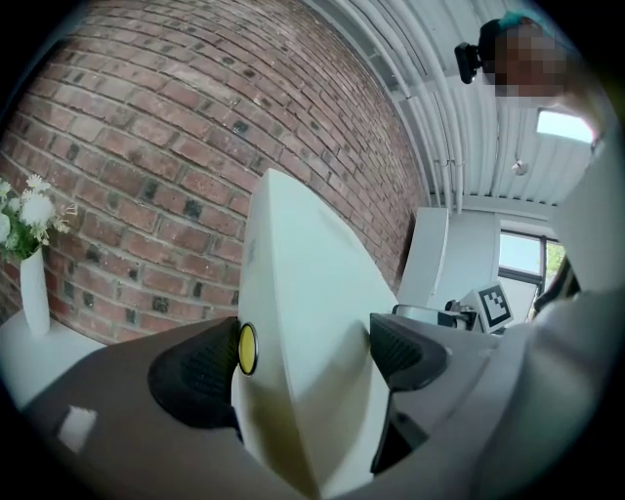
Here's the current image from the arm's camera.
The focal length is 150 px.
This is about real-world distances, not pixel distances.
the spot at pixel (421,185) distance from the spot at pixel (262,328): 2.02 metres
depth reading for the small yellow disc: 0.06 metres
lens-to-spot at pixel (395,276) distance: 1.11 metres
